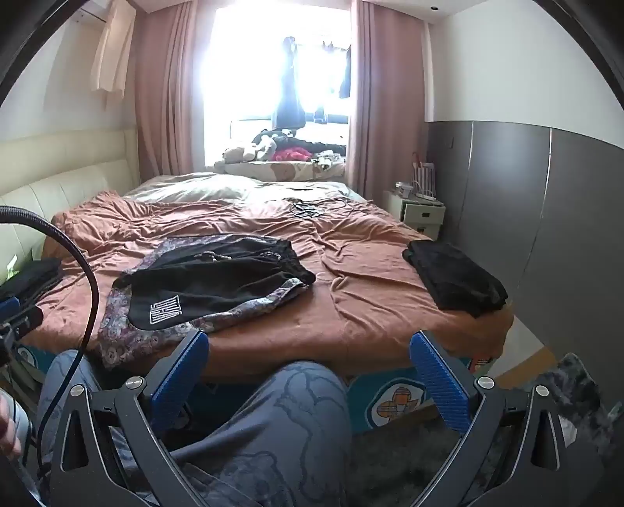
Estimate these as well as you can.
Operator: Determine whether the spot at pixel [403, 190] is positioned farther from the camera than the spot at pixel [287, 354].
Robot: yes
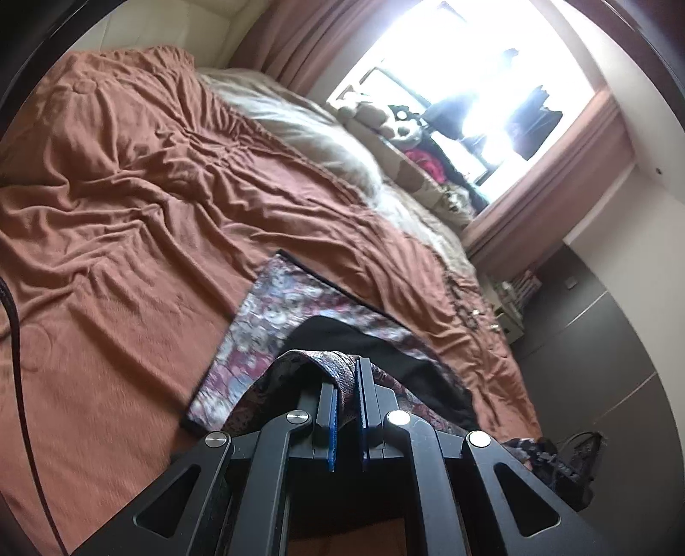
Operator: Determine whether the spot at pixel [123, 247] is positioned farther from the camera than the spot at pixel [298, 229].
Robot: no
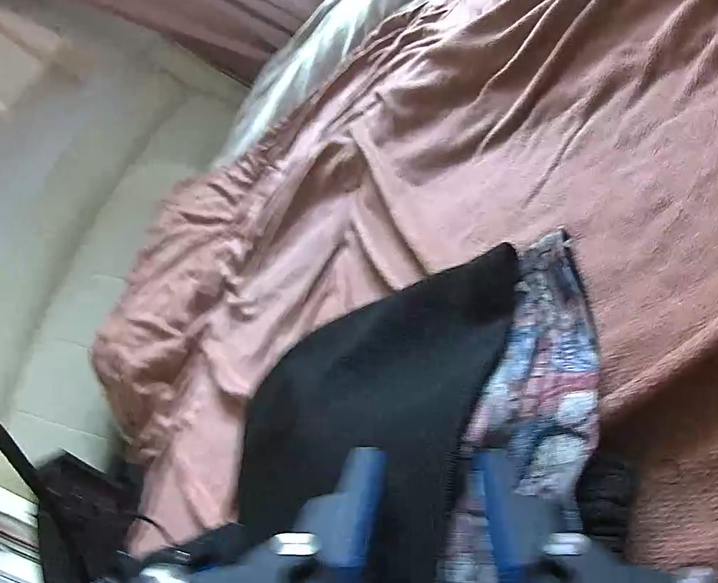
Operator: Determine whether the spot at pixel [113, 264] is positioned farther from the camera than the spot at pixel [398, 503].
Robot: yes
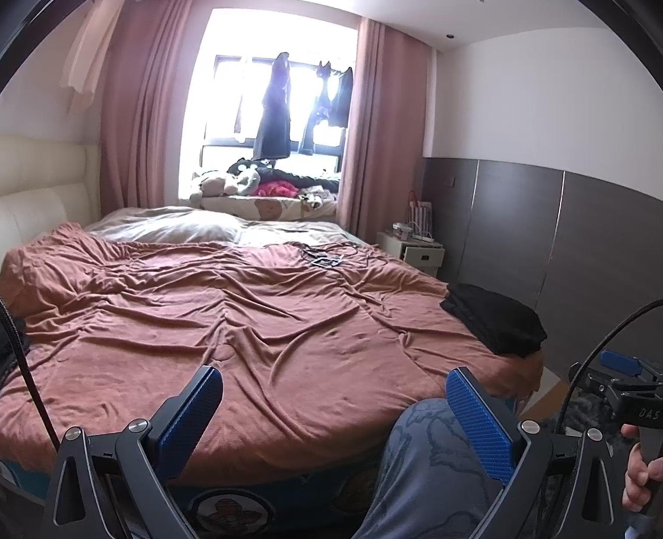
Operator: Determine whether the spot at pixel [505, 215] is positioned farther from the camera than the spot at pixel [318, 260].
Robot: yes
